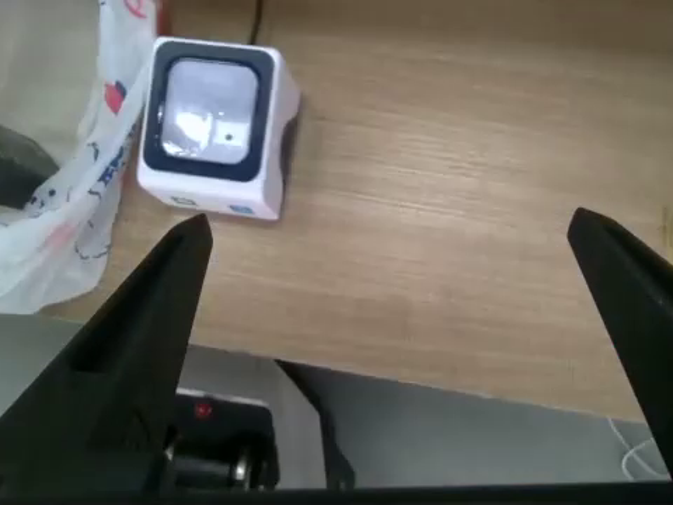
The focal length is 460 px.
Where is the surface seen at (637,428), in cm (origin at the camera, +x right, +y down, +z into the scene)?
(66.6, 39.0, 98.9)

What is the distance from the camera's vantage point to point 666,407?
0.276ft

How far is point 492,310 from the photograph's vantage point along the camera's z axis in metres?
0.335

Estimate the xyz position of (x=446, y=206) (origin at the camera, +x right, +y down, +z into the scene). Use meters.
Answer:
(0.084, -0.035, 0.345)

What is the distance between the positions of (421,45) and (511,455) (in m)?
0.967

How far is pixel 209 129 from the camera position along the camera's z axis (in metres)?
0.310

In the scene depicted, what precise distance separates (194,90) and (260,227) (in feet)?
0.352

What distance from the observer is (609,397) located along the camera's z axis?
0.322 metres

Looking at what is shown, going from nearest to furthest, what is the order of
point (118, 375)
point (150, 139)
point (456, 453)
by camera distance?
1. point (118, 375)
2. point (150, 139)
3. point (456, 453)

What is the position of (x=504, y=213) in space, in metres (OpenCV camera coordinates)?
(0.126, -0.029, 0.340)

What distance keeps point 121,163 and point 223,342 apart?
15.3cm

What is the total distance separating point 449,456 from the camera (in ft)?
3.420

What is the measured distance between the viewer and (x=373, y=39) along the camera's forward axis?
0.367 meters

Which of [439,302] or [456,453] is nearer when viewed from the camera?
[439,302]

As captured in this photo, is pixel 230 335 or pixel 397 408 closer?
pixel 230 335

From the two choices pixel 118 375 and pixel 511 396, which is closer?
pixel 118 375

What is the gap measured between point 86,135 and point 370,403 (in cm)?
88.9

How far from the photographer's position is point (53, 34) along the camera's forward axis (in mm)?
391

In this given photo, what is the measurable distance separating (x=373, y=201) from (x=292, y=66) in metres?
0.129

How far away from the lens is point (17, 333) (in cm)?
114.5

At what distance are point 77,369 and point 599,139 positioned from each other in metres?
0.371

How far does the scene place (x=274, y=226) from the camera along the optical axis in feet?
1.168

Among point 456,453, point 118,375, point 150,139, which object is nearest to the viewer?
point 118,375
